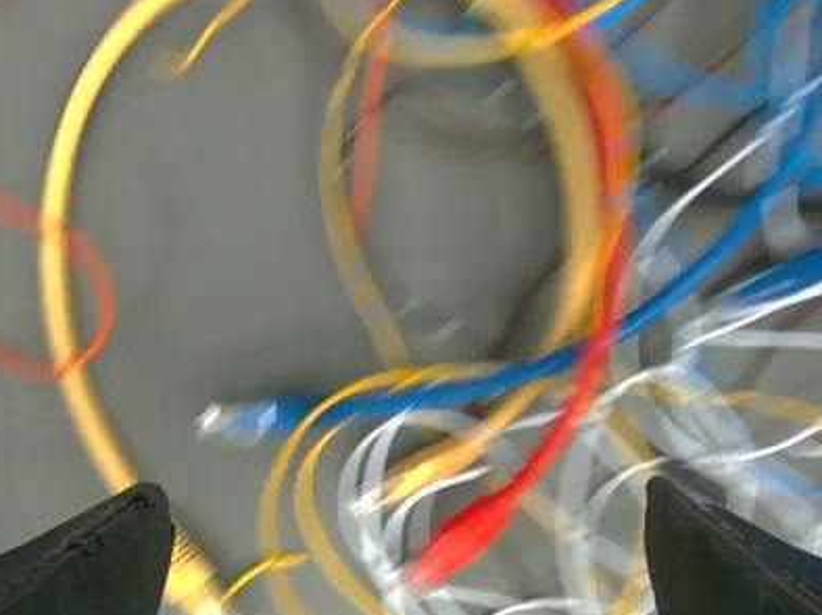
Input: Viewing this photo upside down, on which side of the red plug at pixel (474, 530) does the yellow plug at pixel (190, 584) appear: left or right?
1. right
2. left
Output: 1
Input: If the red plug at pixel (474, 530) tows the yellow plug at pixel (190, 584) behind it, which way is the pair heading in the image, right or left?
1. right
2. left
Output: 1
